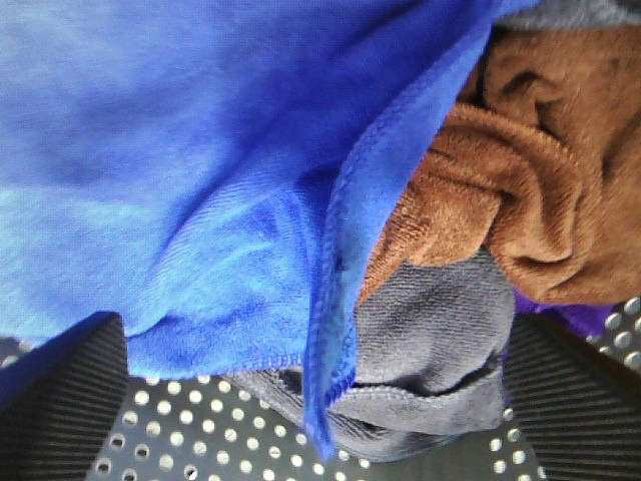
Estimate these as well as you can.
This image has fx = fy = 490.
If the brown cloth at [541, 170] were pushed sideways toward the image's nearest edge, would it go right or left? Right
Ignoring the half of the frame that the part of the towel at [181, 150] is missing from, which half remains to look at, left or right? Left
